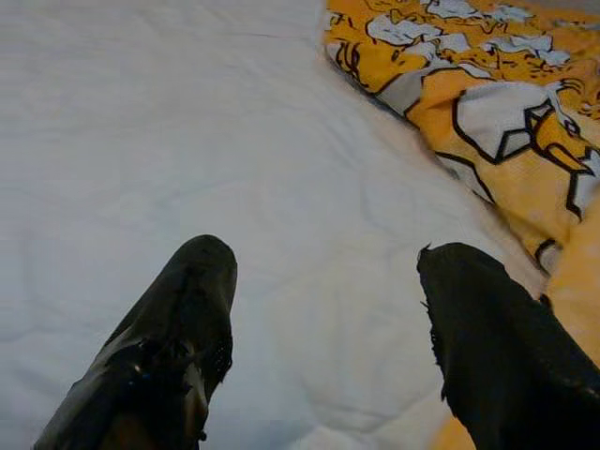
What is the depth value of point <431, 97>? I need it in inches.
~16.4 inches
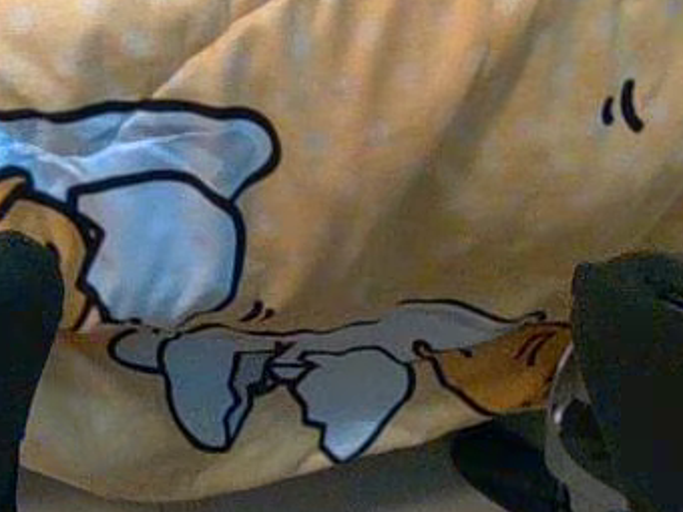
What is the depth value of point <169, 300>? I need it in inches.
~16.4 inches
